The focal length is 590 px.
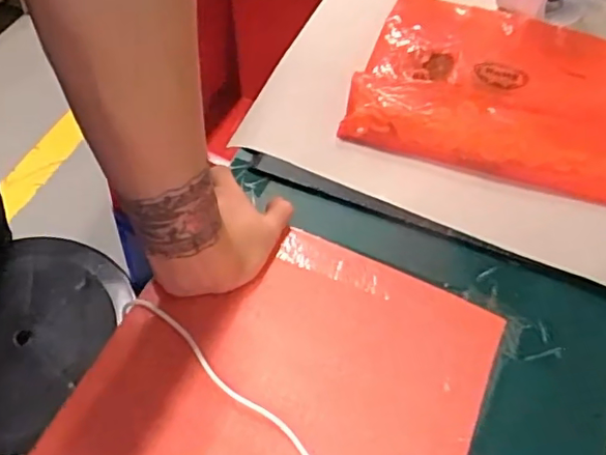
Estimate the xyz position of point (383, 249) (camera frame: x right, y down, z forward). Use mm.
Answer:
(66, 19, 507)

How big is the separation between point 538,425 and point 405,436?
102 millimetres

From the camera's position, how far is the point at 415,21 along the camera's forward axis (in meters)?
0.636

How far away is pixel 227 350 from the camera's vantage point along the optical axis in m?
0.423

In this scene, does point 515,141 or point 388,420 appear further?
point 515,141

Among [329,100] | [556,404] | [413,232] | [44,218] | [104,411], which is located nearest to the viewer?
[104,411]

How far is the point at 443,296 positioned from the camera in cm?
47.7

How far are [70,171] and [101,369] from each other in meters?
1.078

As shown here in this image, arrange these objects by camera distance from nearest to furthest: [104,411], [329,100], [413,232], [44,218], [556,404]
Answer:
[104,411]
[556,404]
[413,232]
[329,100]
[44,218]

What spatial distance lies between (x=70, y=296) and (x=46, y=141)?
74.2 cm

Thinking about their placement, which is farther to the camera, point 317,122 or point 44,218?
point 44,218

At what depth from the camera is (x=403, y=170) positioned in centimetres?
55.5

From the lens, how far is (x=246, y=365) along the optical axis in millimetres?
420

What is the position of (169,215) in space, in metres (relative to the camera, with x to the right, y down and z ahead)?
(-0.084, -0.008, 0.359)

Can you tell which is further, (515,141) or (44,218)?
(44,218)

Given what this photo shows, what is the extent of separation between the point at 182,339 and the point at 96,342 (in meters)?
0.379

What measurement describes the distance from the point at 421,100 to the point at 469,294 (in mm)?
185

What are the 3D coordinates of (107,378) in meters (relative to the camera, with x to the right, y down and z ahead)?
(-0.142, 0.110, 0.409)

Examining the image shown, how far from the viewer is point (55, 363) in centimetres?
72.9

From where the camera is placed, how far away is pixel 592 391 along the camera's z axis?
0.451 meters

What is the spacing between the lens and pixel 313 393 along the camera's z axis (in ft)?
1.367

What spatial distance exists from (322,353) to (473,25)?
41.5 cm

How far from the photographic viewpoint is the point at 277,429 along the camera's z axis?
15.62 inches
